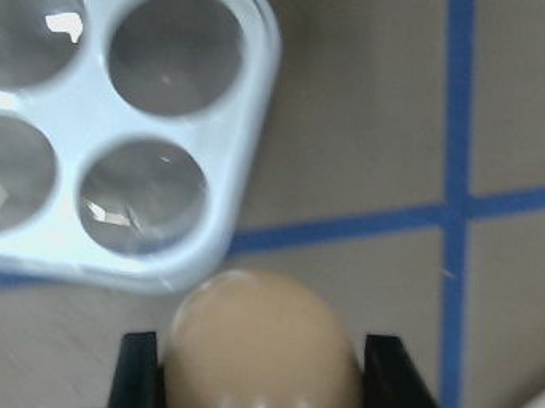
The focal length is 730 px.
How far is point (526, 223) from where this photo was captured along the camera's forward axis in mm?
290

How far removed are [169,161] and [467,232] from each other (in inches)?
4.66

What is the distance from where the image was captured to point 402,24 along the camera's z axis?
25.0 cm

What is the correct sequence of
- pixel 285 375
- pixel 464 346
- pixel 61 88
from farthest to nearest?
pixel 464 346 → pixel 61 88 → pixel 285 375

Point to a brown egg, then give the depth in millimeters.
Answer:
[261, 391], 138 millimeters

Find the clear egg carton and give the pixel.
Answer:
(83, 132)

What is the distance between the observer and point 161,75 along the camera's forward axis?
0.753 ft

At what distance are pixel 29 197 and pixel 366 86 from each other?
0.121 m

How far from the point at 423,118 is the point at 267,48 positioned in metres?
0.076

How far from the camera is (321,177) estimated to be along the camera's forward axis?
0.267 meters

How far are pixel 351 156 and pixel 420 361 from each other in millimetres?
94

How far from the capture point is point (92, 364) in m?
0.280

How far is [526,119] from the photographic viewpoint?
0.273 metres

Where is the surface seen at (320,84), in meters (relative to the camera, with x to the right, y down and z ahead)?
(0.016, -0.041, 0.253)

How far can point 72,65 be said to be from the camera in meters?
0.203

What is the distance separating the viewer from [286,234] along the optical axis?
0.895ft

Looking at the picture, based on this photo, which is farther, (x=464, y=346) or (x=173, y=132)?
(x=464, y=346)

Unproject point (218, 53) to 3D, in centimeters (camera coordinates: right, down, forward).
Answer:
(-1.7, -4.7, 22.8)

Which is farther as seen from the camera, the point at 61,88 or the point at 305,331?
the point at 61,88
